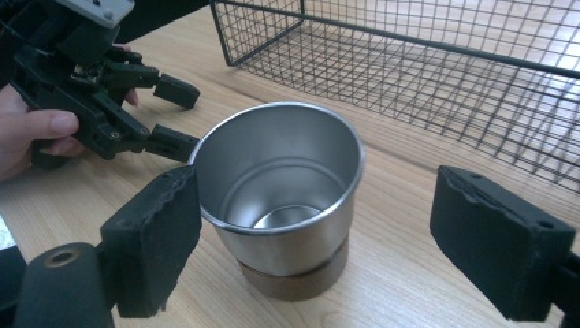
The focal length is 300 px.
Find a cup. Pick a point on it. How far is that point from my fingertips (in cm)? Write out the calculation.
Where the fingertips would meet: pixel (312, 186), depth ≈ 11.2 cm
Cup: pixel (281, 198), depth ≈ 19.5 cm
Forward = object depth - fingertip depth = 19.5 - 11.2 = 8.3 cm
Right of the fingertips ≈ -1.4 cm
Down from the fingertips ≈ 1.4 cm
Distance = √(forward² + right² + down²) = √(8.3² + (-1.4)² + 1.4²) = 8.5 cm
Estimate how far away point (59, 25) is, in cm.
18.6
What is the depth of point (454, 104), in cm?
24.5
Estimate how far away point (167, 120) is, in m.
0.30
